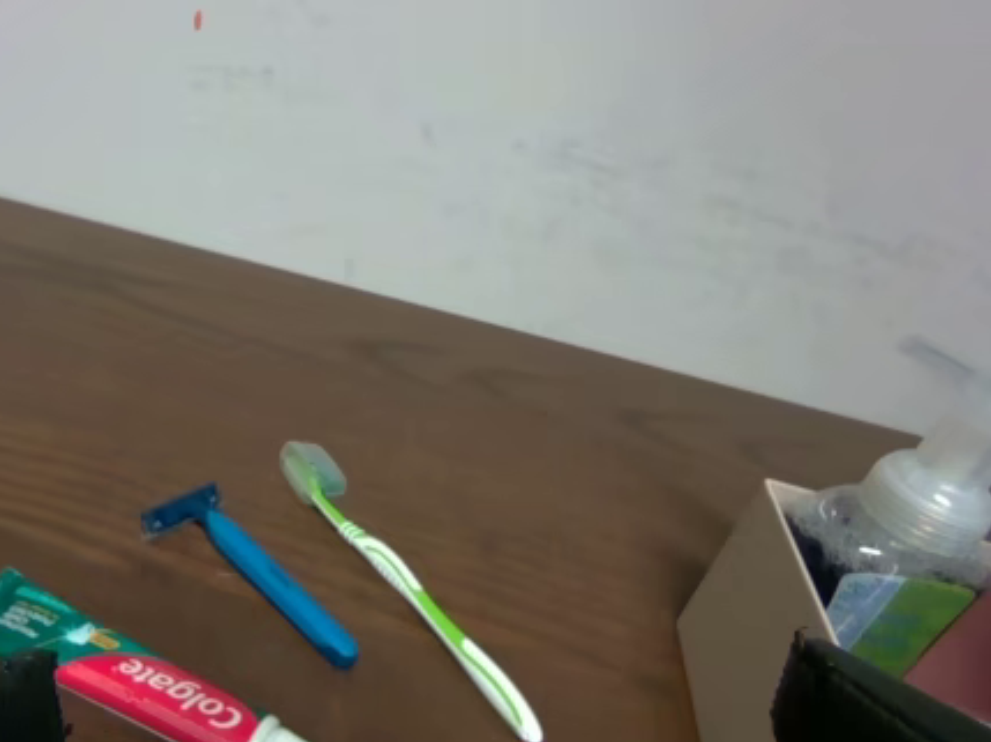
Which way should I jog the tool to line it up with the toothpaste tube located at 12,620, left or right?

left

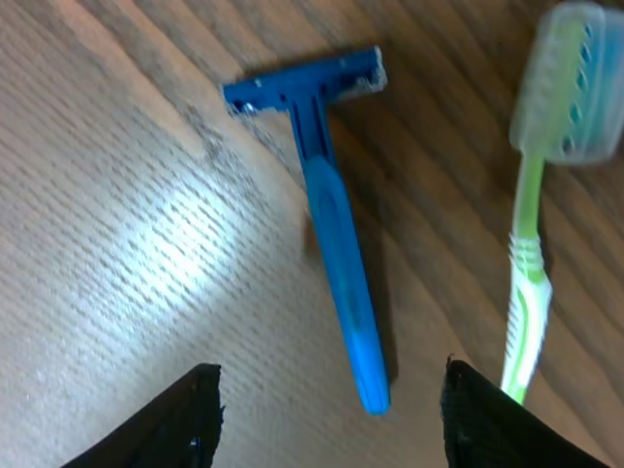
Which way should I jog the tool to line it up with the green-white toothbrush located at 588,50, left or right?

right

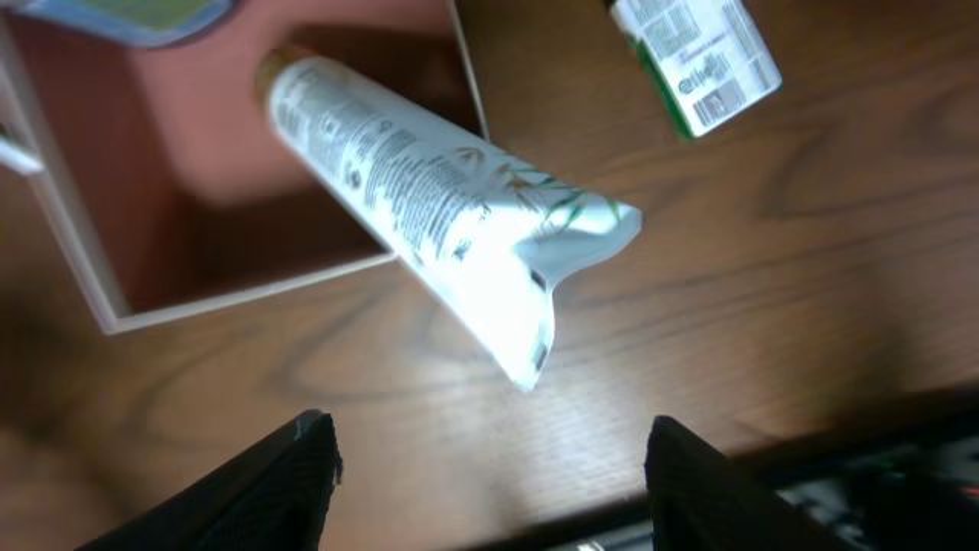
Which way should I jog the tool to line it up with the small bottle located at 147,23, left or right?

left

